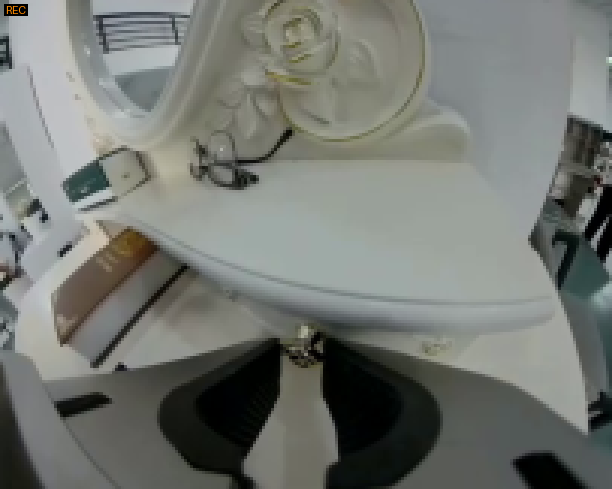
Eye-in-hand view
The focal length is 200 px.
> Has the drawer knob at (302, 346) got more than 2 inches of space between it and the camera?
Yes
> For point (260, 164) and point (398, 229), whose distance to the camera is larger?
point (260, 164)
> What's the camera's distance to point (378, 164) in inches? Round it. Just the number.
6
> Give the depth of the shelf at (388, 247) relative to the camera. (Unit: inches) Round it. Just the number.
3
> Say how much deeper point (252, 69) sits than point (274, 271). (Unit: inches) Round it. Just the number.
2
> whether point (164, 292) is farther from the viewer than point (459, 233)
Yes
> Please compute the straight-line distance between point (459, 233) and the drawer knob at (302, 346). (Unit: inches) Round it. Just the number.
4
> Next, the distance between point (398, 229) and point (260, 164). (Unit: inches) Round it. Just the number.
6
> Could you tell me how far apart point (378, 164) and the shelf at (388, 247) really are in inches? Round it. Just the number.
4
